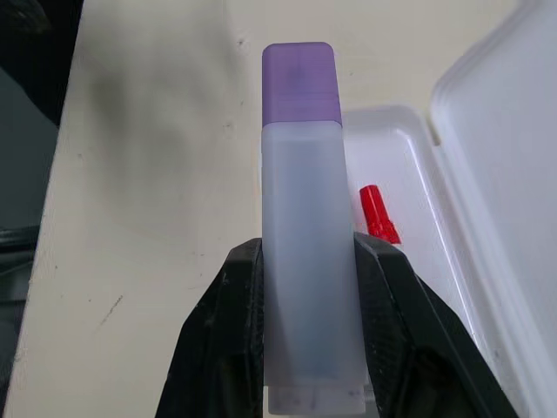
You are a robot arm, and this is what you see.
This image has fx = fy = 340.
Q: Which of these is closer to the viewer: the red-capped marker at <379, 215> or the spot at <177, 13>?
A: red-capped marker at <379, 215>
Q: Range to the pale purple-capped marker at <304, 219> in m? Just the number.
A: 0.090
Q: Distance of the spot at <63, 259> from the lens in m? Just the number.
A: 0.178
